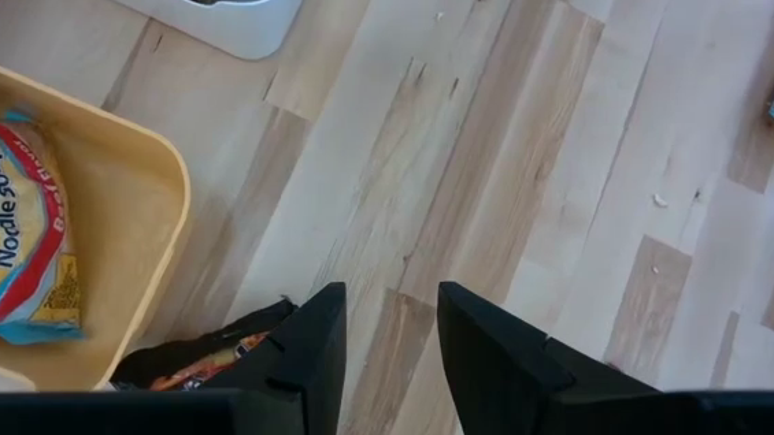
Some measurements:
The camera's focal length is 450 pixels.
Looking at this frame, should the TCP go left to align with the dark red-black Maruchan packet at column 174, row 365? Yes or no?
yes
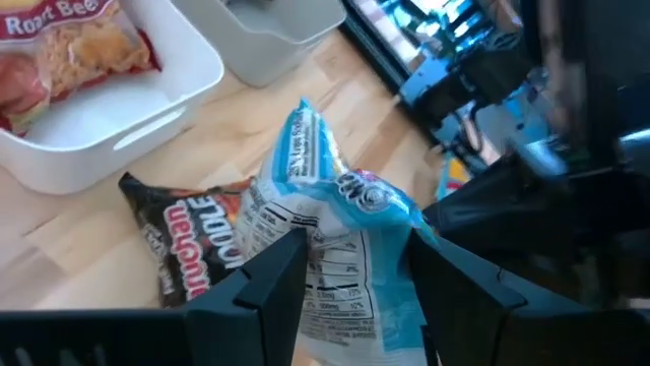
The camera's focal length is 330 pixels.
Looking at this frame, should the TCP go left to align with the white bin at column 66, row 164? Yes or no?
yes
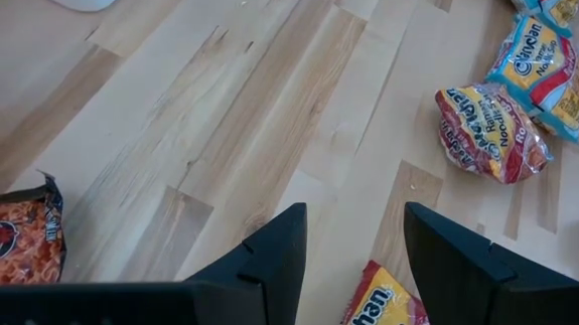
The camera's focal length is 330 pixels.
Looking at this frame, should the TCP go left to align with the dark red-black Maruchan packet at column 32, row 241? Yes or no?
yes
